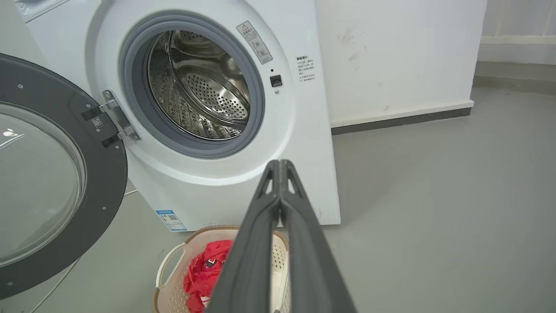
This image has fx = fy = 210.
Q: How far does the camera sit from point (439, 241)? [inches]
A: 22.2 in.
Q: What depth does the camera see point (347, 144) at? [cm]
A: 104.3 cm.
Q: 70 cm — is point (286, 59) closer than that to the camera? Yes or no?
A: Yes.
